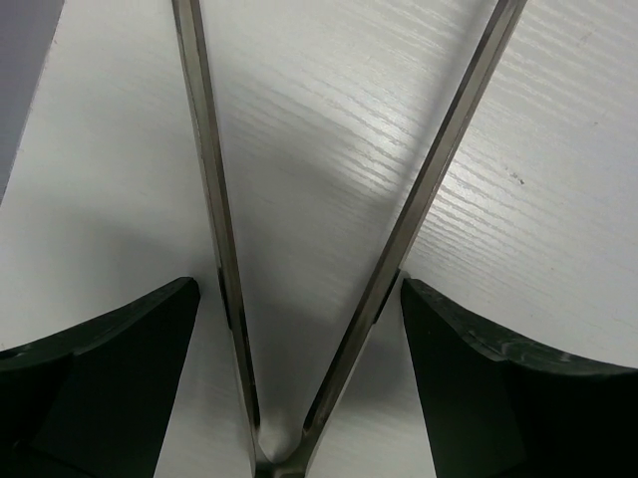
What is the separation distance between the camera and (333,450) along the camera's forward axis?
16.6 centimetres

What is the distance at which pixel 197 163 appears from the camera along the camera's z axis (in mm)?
143

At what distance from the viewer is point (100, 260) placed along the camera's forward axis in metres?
0.151

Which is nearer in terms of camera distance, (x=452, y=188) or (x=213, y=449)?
(x=452, y=188)

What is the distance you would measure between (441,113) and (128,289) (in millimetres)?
135

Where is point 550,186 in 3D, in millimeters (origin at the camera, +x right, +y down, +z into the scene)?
(88, -21, 143)

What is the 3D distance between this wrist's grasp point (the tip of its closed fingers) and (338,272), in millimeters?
17

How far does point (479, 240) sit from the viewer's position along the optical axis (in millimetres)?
147

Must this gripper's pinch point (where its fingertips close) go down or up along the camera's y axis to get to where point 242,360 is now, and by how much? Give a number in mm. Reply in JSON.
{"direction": "down", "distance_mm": 31}

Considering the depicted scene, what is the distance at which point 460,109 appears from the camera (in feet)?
0.452

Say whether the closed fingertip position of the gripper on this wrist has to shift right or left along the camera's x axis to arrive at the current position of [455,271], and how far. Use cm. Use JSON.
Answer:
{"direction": "right", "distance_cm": 6.0}

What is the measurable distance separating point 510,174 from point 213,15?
4.70 inches

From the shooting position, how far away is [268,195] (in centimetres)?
14.5

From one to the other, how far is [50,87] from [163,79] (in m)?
0.042

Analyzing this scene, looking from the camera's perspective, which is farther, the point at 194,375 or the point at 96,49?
the point at 194,375

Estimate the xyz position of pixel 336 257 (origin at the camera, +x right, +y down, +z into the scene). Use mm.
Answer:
(9, 6, 149)

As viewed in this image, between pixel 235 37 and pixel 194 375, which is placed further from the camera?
pixel 194 375

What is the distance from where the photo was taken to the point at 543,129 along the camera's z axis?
0.457 ft

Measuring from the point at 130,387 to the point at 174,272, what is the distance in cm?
6.0

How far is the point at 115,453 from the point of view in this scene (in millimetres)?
91

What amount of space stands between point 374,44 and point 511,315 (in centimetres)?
11.4

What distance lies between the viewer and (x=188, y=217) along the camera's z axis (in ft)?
0.482

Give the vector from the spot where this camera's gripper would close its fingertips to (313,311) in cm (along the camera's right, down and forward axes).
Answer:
(0.6, 1.0, 0.4)

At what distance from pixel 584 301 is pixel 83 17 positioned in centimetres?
21.3

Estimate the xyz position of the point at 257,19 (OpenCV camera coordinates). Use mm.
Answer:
(-18, -77, 133)
